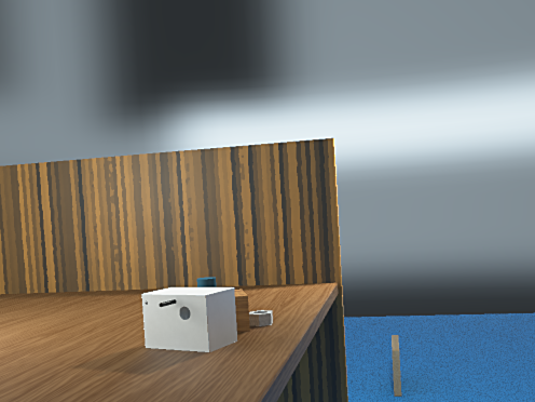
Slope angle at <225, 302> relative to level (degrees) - 90 degrees
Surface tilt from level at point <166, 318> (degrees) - 90 degrees
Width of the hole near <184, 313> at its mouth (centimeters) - 1.9 cm
